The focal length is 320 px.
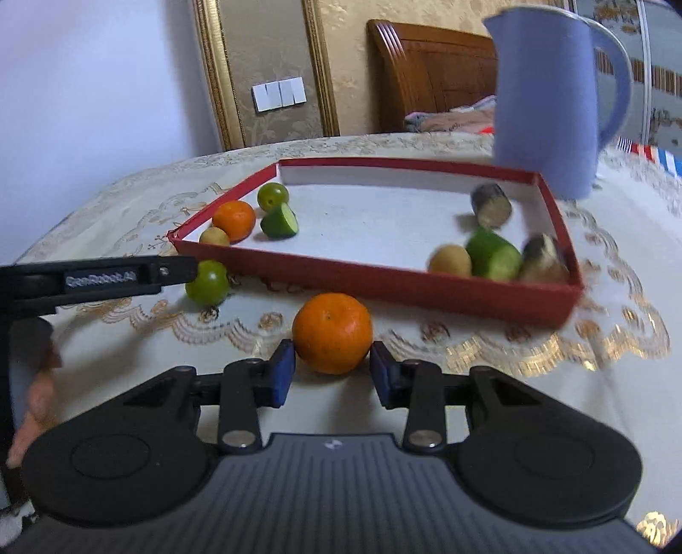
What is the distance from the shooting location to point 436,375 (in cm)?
8.6

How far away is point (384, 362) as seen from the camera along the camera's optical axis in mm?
111

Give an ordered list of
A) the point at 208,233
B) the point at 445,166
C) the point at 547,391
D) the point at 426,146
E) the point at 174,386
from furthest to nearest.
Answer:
1. the point at 426,146
2. the point at 445,166
3. the point at 208,233
4. the point at 547,391
5. the point at 174,386

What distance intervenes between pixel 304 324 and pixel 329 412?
0.05 m

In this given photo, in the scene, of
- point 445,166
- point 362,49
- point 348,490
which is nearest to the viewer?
point 348,490

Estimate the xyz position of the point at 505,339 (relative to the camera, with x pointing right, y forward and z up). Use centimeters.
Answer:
(10.2, 16.5, -4.1)

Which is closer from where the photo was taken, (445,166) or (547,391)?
(547,391)

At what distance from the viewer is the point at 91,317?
0.773 feet

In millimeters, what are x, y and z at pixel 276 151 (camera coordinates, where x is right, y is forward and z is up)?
(-111, 586, 235)

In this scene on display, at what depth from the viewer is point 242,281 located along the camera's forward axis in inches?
9.73

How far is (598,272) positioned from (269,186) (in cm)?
32.6

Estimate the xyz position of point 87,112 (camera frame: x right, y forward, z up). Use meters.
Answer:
(-0.750, 0.656, 0.484)

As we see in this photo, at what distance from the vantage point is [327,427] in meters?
0.14

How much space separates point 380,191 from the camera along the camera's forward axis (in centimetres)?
34.4

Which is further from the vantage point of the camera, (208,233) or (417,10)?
(417,10)

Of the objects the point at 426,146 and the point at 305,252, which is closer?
the point at 305,252

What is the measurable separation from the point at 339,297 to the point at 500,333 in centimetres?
10.3

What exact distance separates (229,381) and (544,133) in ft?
1.24

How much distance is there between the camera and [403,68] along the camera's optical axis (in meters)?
1.00

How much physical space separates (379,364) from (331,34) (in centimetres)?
119.1

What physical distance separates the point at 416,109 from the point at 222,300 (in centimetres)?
112.7

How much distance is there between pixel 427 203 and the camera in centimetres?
30.5

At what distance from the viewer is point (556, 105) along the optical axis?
0.817 feet
